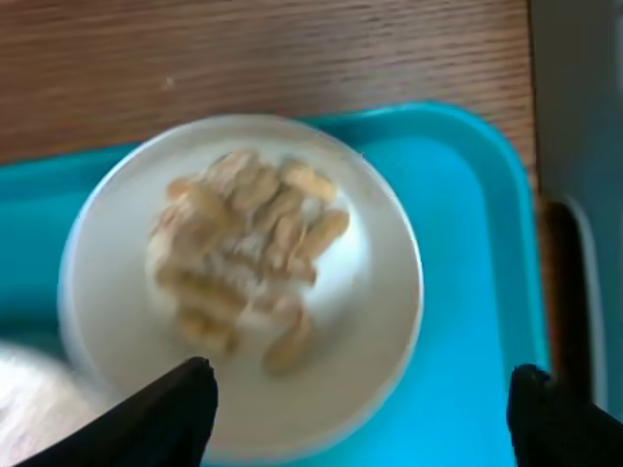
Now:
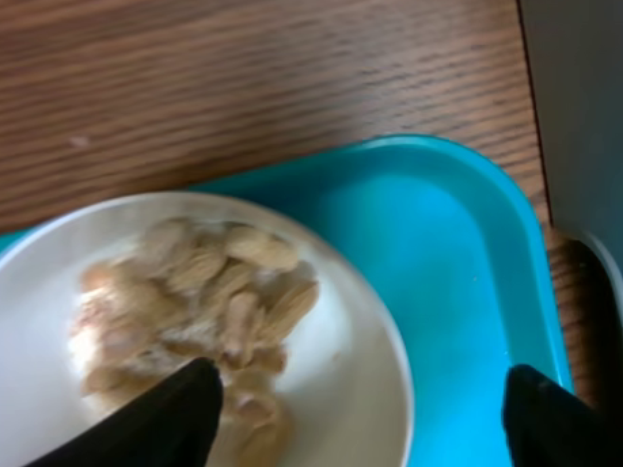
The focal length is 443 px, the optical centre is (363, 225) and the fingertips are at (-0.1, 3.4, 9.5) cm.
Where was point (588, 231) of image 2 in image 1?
[567, 193]
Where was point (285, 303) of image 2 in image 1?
[323, 227]
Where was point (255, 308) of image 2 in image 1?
[299, 228]
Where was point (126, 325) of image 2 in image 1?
[195, 231]
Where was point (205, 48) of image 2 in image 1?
[277, 18]
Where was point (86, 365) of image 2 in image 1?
[159, 261]
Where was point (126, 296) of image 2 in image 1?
[198, 208]
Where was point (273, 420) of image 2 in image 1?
[301, 322]
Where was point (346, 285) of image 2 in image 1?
[371, 219]
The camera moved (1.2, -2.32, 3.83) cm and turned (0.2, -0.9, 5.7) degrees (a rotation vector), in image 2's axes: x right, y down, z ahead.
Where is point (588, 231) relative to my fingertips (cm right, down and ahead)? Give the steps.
In image 1: (567, 193)
Lens distortion: small
Corrected for the turn = (567, 193) rotated by (-0.2, 0.9, -5.7) degrees = (571, 174)
Shift in y = 174 − 231 = -57 px
Pixels from centre = 174 − 225 = -51 px
Depth = (focal length × move down − pixels from centre × move ahead) ÷ shift = (443 × (-2.32) − (-51) × 3.83) ÷ (-57) = (-1027.76 − (-195.33)) ÷ (-57) = -832.43 ÷ (-57) = 14.6 cm
Right of the camera = (x − centre x) × depth ÷ focal length = (588 − 363) × 14.6 ÷ 443 = 7.4 cm
Down from the camera = (y − centre y) × depth ÷ focal length = (231 − 225) × 14.6 ÷ 443 = 0.2 cm
Offset = (right, down, depth) − fingertips = (7.4, 0.2, 14.6) − (-0.1, 3.4, 9.5) = (7.5, -3.2, 5.1) cm
Between the fingers? no
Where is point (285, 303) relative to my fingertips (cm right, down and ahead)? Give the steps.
In image 1: (323, 227)
Lens distortion: small
Corrected for the turn = (323, 227) rotated by (-0.2, 0.9, -5.7) degrees = (330, 232)
Shift in y = 232 − 303 = -71 px
Pixels from centre = 232 − 225 = 7 px
Depth = (focal length × move down − pixels from centre × move ahead) ÷ shift = (443 × (-2.32) − 7 × 3.83) ÷ (-71) = (-1027.76 − 26.81) ÷ (-71) = -1054.57 ÷ (-71) = 14.9 cm
Right of the camera = (x − centre x) × depth ÷ focal length = (285 − 363) × 14.9 ÷ 443 = -2.6 cm
Down from the camera = (y − centre y) × depth ÷ focal length = (303 − 225) × 14.9 ÷ 443 = 2.6 cm
Offset = (right, down, depth) − fingertips = (-2.6, 2.6, 14.9) − (-0.1, 3.4, 9.5) = (-2.5, -0.8, 5.4) cm
Between the fingers? no
